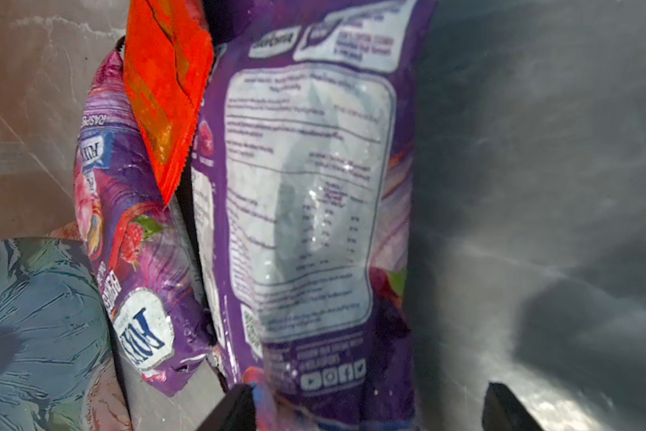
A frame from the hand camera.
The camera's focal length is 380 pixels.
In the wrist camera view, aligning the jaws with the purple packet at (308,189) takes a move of 0.01 m to the left and 0.05 m up.
